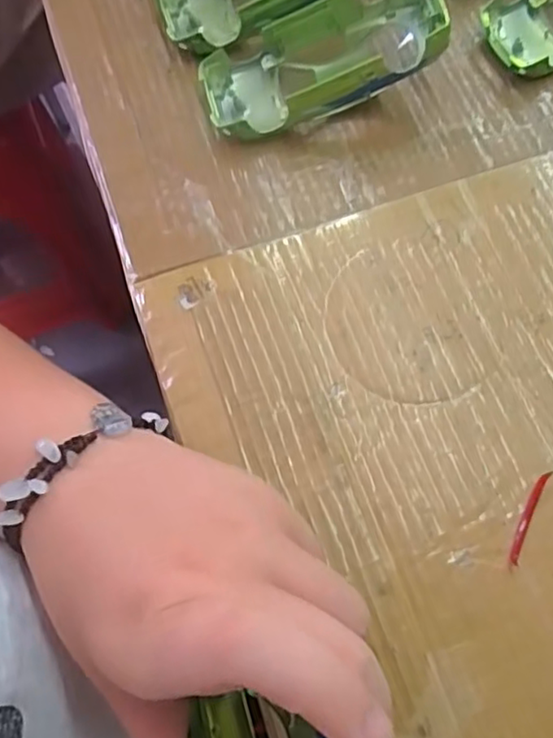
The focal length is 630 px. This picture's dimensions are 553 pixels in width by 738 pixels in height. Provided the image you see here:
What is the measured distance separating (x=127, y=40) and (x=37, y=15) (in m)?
0.33

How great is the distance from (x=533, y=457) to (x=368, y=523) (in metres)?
0.08

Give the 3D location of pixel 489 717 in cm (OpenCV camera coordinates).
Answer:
(8.8, 14.4, 24.7)

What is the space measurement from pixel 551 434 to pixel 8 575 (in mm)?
235

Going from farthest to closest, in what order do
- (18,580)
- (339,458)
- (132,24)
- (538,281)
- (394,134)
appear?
(132,24), (394,134), (538,281), (339,458), (18,580)

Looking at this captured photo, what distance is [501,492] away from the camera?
0.911 feet

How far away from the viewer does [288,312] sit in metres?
0.32

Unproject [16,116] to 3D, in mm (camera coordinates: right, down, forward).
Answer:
(-316, -307, 816)

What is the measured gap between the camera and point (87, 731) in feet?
0.74

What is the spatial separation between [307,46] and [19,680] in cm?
34.0

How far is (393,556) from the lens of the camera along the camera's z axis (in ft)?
0.88

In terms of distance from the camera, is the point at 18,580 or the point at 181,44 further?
the point at 181,44

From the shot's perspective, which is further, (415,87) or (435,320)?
(415,87)

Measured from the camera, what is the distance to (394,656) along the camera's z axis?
0.26m

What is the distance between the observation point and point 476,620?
0.852ft

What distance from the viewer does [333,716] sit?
140 millimetres

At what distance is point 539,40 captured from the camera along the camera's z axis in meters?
0.37

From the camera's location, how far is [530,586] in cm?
26.2

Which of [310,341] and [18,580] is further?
[310,341]

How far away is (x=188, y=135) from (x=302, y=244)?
0.10 m

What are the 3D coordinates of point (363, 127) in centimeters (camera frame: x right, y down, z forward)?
(5.0, -13.5, 35.8)

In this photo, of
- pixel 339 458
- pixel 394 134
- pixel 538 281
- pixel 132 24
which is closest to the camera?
pixel 339 458

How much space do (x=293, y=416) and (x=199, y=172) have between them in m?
0.15
